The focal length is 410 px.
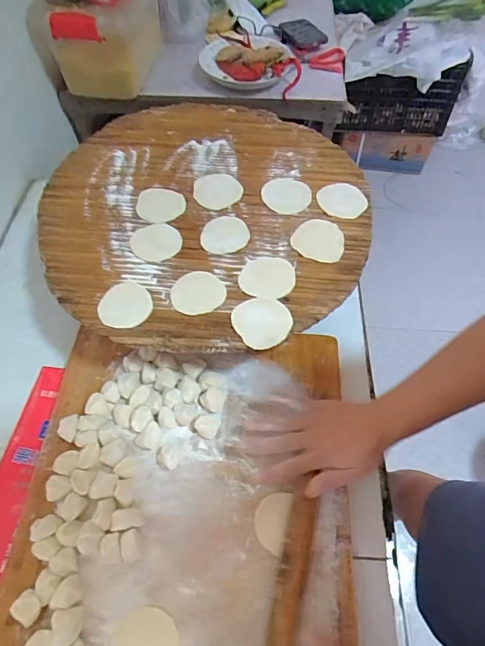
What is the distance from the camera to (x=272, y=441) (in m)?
0.462

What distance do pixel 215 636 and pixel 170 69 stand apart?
3.283 ft

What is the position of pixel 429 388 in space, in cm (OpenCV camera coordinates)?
(19.3, 6.8, 41.8)

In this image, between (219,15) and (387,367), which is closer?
(219,15)

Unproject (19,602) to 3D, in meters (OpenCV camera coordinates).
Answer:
(-0.221, 0.277, 0.402)

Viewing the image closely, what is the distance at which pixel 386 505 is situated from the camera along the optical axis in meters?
0.499

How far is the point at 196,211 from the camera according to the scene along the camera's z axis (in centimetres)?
57.4

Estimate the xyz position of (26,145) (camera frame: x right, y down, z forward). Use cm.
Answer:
(-52.3, -43.0, 98.2)

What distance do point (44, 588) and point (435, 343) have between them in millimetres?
1364

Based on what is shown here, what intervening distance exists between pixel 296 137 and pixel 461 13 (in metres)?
1.499

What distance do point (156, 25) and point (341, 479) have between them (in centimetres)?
98.6

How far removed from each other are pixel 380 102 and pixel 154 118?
1.295 meters

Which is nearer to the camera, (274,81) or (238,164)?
(238,164)

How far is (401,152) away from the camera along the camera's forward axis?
183.2cm

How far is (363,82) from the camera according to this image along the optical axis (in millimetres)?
1535

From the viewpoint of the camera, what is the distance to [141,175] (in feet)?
2.023

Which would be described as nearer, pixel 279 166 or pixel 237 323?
pixel 237 323

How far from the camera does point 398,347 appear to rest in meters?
1.449

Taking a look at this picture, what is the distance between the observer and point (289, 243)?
0.536 metres

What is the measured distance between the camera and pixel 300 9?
1170 mm

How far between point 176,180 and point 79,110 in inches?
18.79

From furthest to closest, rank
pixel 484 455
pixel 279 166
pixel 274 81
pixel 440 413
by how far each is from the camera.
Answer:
pixel 484 455, pixel 274 81, pixel 279 166, pixel 440 413

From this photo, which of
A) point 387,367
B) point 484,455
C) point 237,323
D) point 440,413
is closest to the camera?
point 440,413
